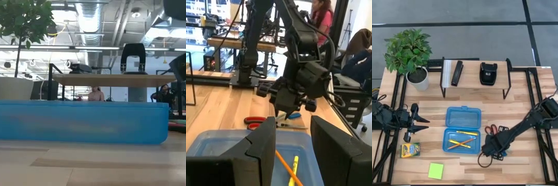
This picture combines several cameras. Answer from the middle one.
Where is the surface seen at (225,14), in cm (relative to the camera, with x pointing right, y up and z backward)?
(-115.3, 168.2, -355.7)

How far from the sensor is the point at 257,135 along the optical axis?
7.7 cm

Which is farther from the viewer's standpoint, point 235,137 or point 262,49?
point 262,49

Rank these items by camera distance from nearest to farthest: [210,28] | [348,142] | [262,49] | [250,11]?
[348,142] → [250,11] → [262,49] → [210,28]

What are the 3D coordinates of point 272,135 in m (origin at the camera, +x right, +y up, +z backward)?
(-0.003, -0.021, -0.081)

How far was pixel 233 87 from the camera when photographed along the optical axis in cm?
73.7

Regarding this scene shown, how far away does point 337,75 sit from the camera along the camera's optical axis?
5.633 feet

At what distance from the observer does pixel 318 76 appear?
387 mm

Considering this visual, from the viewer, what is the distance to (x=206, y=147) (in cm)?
39.8

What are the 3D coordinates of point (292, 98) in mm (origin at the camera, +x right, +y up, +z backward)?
(36, -14, -443)

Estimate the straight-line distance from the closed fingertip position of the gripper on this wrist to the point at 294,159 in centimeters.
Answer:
32.1

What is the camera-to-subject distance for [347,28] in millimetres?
3722

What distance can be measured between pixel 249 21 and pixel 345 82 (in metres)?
1.177

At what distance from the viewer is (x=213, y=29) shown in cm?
361.1

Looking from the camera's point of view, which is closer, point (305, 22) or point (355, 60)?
point (305, 22)

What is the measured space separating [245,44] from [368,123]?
7.178 ft

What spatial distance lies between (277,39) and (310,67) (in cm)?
185.8

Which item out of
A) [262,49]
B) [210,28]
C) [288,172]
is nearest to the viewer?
[288,172]

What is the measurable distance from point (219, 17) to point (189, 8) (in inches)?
25.26

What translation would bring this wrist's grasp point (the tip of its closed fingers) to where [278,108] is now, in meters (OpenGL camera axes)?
(-0.010, -0.022, -0.341)

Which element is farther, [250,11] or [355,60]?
[355,60]

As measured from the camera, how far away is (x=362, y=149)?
0.209 feet

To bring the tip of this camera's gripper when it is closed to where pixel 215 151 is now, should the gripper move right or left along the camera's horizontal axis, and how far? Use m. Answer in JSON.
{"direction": "left", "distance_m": 0.160}

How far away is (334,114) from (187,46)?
411.2 centimetres

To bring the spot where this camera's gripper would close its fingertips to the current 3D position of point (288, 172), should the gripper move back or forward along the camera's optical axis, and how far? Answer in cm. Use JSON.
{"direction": "forward", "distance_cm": 24.8}

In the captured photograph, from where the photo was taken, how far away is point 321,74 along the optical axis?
38.5 centimetres

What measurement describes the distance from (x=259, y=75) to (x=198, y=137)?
46.4cm
